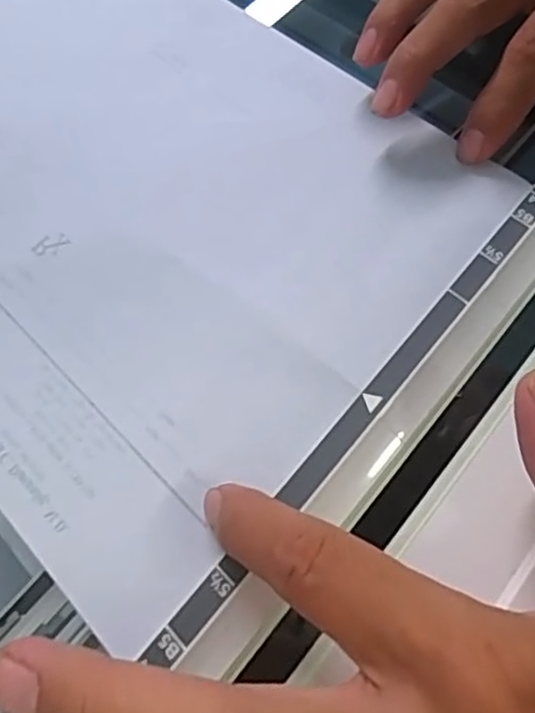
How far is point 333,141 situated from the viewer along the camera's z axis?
0.241m

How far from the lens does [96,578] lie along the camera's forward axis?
0.650 feet

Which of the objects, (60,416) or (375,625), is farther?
(60,416)

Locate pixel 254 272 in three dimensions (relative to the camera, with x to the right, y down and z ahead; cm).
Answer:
(-0.5, -3.2, 22.4)

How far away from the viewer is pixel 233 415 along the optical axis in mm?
210

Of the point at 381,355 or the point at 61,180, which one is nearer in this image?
the point at 381,355

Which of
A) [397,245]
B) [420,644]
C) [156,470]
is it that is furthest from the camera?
[397,245]

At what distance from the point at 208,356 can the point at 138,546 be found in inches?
2.43

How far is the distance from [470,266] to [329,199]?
57mm

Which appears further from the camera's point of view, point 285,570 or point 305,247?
point 305,247

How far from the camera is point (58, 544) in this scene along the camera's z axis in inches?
7.90

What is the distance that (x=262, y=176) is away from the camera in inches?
9.25

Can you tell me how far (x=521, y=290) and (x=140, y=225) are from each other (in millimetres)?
142

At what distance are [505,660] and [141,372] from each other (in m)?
0.129

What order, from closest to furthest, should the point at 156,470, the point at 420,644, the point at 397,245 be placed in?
the point at 420,644, the point at 156,470, the point at 397,245

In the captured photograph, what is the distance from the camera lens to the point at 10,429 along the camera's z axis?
0.210 m

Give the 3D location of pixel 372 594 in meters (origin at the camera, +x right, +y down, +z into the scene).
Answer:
(0.023, 0.051, 0.152)

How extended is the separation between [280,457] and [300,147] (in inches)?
4.77

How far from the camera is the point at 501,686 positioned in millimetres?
138

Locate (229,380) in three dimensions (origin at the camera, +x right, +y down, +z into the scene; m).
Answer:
(-0.013, 0.006, 0.213)

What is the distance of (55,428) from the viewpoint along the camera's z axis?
21.0cm

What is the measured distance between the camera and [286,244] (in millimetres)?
227

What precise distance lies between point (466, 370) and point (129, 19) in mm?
216
